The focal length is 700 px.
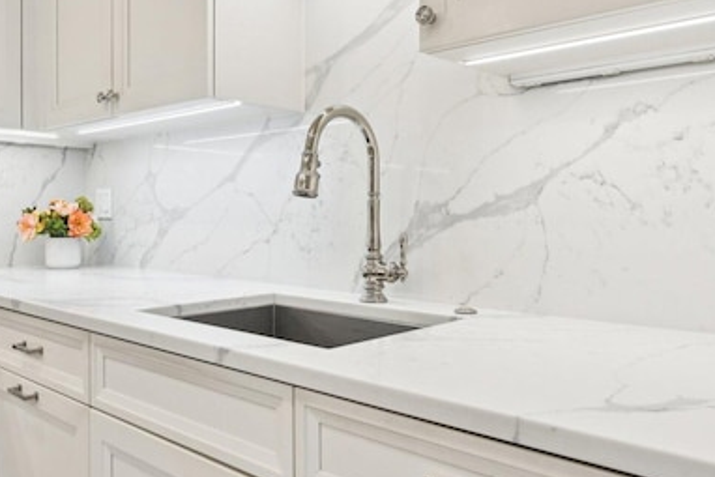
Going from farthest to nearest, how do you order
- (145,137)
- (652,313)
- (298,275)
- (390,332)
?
(145,137) > (298,275) > (390,332) > (652,313)

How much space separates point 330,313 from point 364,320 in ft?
0.33

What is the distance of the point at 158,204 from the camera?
239 cm

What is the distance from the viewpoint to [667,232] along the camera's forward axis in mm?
1275

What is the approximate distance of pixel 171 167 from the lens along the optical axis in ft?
7.64

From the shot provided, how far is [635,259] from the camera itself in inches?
51.8

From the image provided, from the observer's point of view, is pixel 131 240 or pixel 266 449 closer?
pixel 266 449

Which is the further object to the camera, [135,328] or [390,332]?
[390,332]

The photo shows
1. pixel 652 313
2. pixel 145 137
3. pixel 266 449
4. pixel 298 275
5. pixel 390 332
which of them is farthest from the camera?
pixel 145 137

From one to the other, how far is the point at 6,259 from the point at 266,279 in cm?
119

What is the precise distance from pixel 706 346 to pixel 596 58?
1.73 feet

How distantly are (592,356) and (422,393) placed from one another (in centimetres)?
34

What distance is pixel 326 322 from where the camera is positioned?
1695 mm

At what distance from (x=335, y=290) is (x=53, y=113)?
3.89 ft

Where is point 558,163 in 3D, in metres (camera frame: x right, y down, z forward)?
(0.40, -0.15, 1.41)

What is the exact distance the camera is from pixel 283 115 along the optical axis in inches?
75.8

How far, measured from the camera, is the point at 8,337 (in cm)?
178

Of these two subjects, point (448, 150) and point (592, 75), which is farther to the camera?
point (448, 150)

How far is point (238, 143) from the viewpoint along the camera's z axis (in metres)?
2.09

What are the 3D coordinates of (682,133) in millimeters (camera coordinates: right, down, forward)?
(577, -188, 1250)

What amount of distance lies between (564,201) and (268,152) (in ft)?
3.00

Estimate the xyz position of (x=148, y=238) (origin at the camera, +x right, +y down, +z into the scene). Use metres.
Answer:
(-0.74, 0.00, 2.43)

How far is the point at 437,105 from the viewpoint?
1.60m
